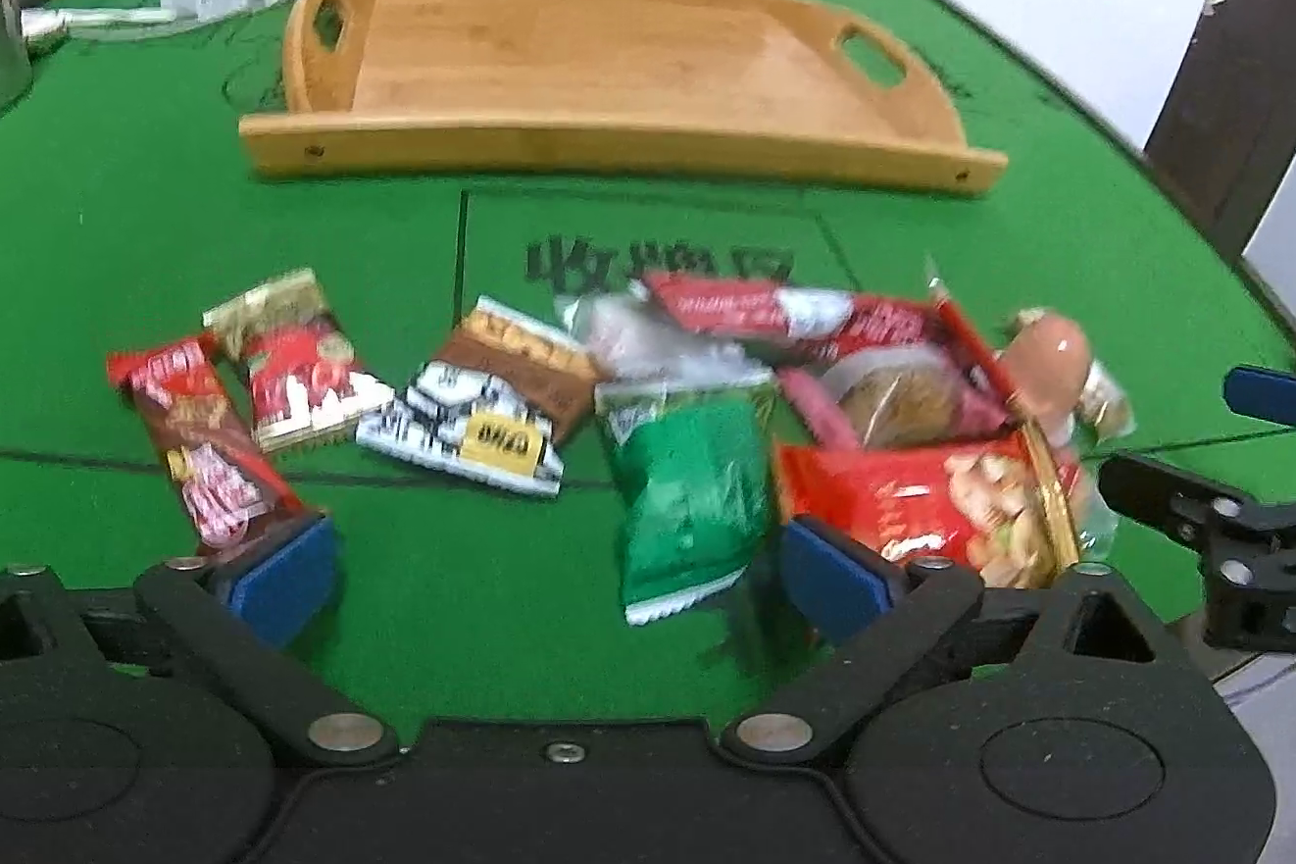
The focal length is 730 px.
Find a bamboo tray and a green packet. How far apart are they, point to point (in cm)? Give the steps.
Bamboo tray: pixel (413, 67), depth ≈ 36.0 cm
Green packet: pixel (691, 470), depth ≈ 17.5 cm
Difference across the image ≈ 20.8 cm
Depth difference = 36.0 − 17.5 = 18.5 cm
Straight-line distance = √(difference across the image² + depth difference²) = √(20.8² + 18.5²) = 27.8 cm
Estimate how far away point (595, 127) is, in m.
0.295
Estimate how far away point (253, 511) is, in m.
0.162
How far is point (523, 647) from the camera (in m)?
0.160
